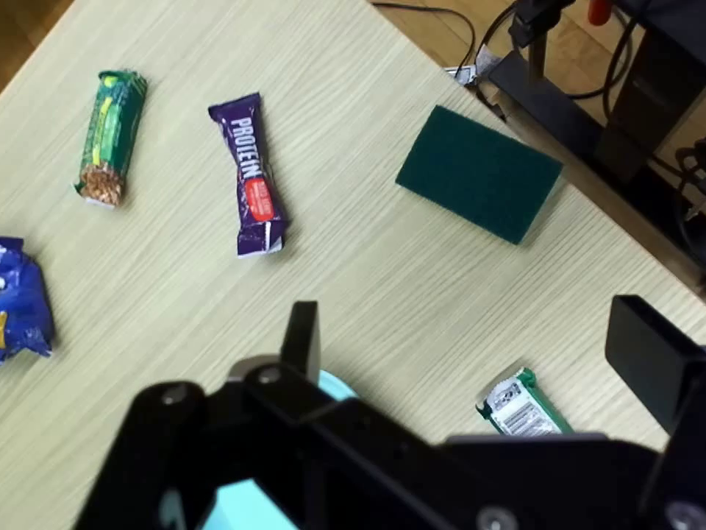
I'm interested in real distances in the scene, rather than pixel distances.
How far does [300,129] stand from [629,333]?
0.379 metres

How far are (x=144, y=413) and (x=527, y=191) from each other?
1.134ft

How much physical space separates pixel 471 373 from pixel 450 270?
0.268 feet

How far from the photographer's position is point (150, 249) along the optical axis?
20.38 inches

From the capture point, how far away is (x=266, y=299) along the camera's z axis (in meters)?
0.475

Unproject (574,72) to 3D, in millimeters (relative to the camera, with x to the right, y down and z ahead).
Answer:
(435, -377, 1040)

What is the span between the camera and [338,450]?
85mm

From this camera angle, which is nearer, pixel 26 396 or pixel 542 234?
pixel 542 234

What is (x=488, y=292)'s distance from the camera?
0.416 meters

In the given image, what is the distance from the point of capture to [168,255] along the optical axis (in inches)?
20.10

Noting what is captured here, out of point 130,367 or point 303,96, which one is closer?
point 303,96

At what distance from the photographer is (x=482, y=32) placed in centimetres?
115.6

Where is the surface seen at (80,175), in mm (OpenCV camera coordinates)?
(-263, -86, 523)

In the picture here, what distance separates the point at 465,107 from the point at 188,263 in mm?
284

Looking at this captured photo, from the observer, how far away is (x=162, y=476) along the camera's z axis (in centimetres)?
8.5

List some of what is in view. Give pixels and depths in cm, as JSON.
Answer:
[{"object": "purple protein bar", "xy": [251, 177], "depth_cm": 45.4}, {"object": "green bar", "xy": [112, 136], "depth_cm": 51.1}, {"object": "green-topped sponge", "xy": [479, 174], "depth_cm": 40.4}, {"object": "green-and-white wrapped bar", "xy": [523, 407], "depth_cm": 38.0}]

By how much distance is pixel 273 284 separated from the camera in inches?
18.67
